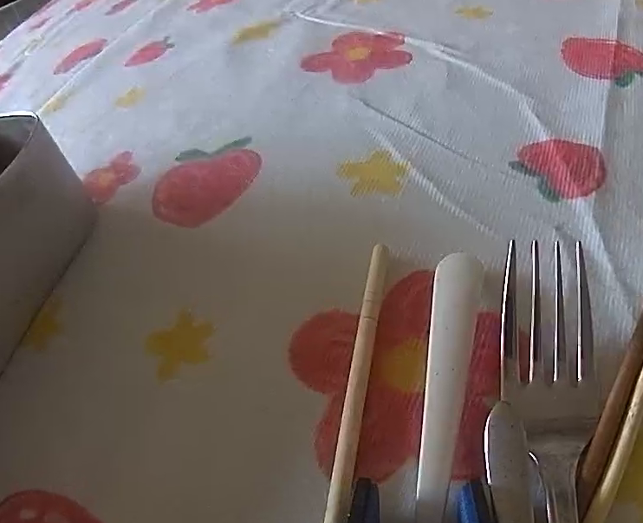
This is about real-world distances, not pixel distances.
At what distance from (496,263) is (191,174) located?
0.136 m

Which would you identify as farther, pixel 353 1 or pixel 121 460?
pixel 353 1

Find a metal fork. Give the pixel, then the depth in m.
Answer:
(559,406), 0.125 m

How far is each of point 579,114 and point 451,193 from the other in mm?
74

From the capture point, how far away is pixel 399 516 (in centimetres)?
11.9

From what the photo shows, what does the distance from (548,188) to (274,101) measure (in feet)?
0.446

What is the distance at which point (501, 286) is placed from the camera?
0.155 metres

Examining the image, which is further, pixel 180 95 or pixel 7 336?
pixel 180 95

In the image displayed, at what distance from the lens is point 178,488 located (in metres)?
0.138

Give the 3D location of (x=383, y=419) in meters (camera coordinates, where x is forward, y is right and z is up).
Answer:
(0.137, 0.016, -0.042)

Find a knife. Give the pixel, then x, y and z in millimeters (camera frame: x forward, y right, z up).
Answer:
[505, 451], at (114, 43, -44)

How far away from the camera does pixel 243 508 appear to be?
13.0 centimetres

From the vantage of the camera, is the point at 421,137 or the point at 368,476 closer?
the point at 368,476

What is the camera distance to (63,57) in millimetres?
406

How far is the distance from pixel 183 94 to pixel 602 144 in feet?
0.696

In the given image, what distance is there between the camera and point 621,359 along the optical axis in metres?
0.130

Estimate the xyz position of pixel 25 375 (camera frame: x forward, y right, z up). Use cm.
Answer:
(18.2, -11.7, -3.7)

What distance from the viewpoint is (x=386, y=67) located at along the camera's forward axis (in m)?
0.250

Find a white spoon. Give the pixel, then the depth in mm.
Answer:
(438,405), 129 mm

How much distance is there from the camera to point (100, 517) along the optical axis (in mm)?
138
